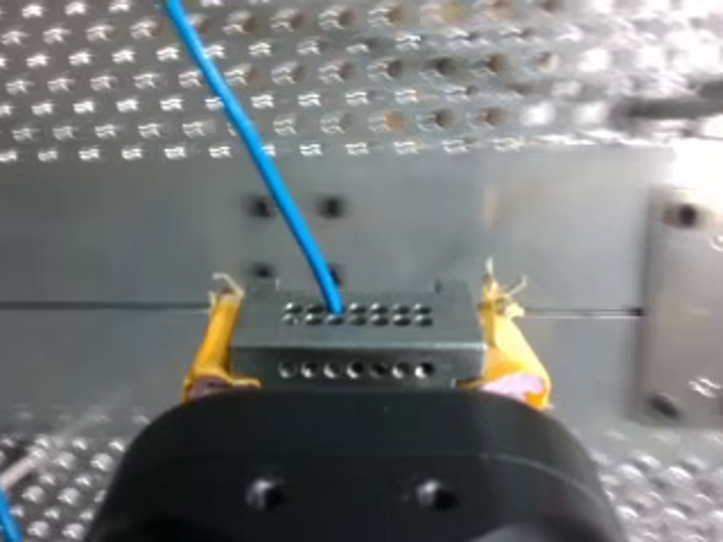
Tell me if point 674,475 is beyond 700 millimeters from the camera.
No.

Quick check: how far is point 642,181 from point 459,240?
7.6 centimeters

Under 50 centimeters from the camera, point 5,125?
Yes.

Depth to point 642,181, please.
The depth is 27.5 centimeters.

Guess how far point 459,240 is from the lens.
Somewhere near 28.6 centimeters.

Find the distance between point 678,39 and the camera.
About 26.1 centimeters.

